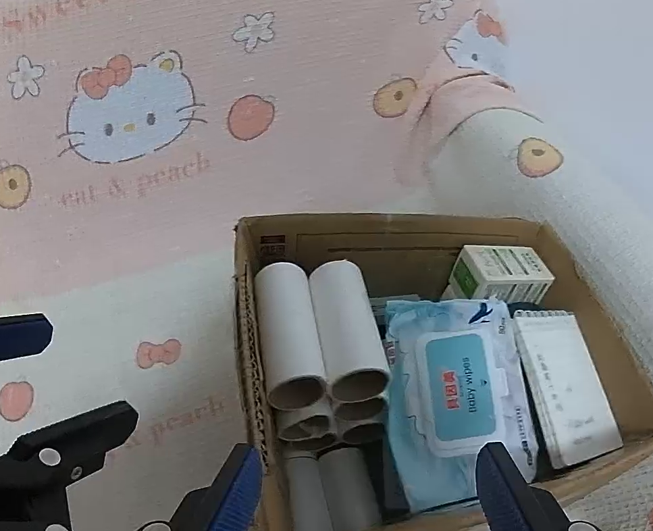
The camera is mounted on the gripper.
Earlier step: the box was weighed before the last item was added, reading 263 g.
How far does the surface at (362, 186) lie from the point of view of this shot in millimetres? Tell me briefly.
The depth is 658 millimeters.
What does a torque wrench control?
How tightly a fastener is turned.
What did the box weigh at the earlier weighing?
The box weighed 263 g at the earlier weighing.
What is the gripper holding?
The gripper doesn't appear to be holding anything.
Estimate how far from the lens the white notepad located at (565, 392) is. (Unit: millimetres) Tell me briefly.
303 millimeters from the camera.
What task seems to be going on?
The robot seems to be packing items into a cardboard box or taking them out.
Taking the small white-and-green carton located at (501, 273) as the closer one, how much farther is the surface at (271, 194) in millimetres? Tell me briefly.
Roughly 250 millimeters.
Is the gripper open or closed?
It looks open.
